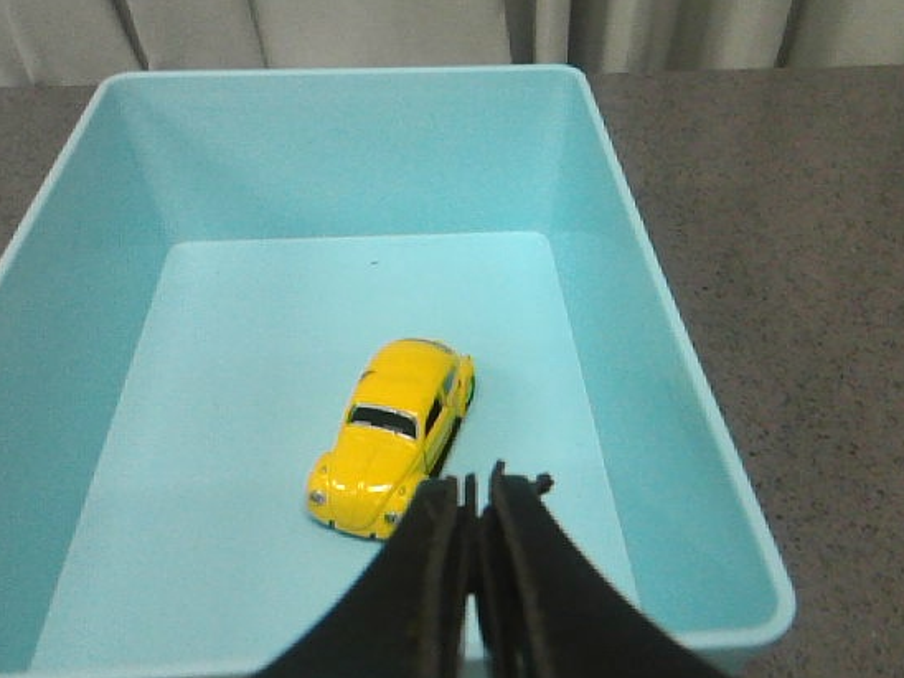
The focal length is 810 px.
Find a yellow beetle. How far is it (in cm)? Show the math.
Pixel: (413, 395)
Edge pixels: (344, 529), (441, 344)
Size in the image = √((441 - 344)² + (529 - 344)²) = 209 px
Real size ≈ 9.0 cm
Distance from the camera = focal length × real size / size in the image = 810 × 9.0 / 209 = 34.9 cm
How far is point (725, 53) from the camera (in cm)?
65.0
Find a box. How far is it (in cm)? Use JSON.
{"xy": [233, 231], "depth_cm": 46.5}
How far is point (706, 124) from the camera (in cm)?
58.4
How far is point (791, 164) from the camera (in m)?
0.545
